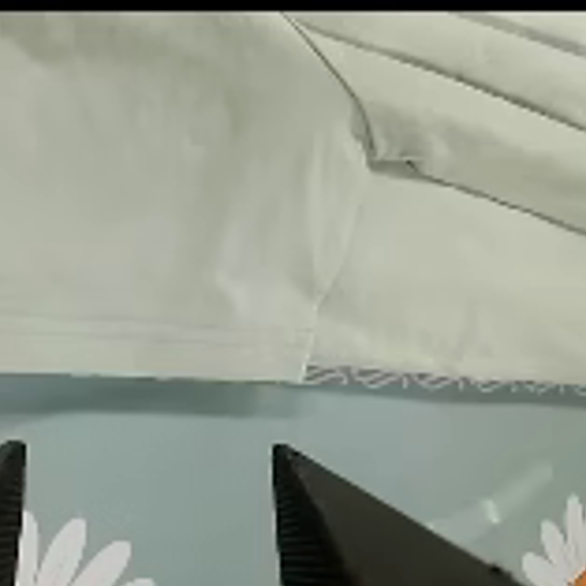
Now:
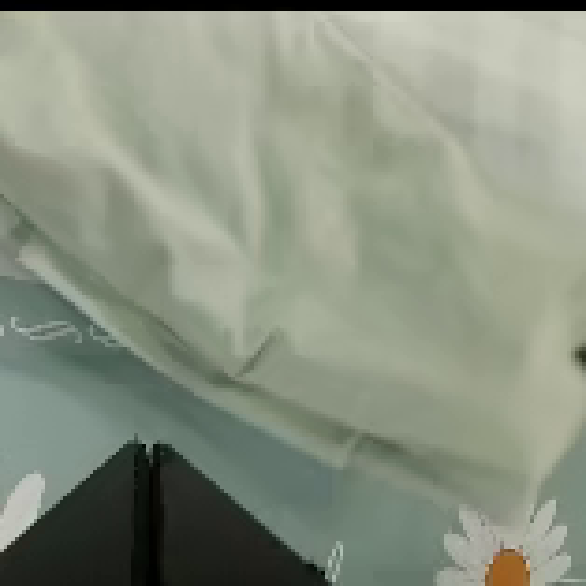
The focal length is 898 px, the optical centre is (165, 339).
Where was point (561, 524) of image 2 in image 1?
out of view
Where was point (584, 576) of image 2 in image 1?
out of view
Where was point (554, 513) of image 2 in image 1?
out of view
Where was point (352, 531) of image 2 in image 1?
hidden
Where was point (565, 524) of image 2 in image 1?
out of view
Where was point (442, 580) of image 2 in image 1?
out of view
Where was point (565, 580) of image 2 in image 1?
out of view
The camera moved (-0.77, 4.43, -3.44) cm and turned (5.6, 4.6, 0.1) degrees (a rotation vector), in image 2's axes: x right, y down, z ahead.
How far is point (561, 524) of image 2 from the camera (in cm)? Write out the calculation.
Same point in image 1: out of view, so can't triangulate
Estimated depth ≈ 52.4 cm
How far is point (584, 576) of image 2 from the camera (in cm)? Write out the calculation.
Same point in image 1: out of view, so can't triangulate
Estimated depth ≈ 53.4 cm
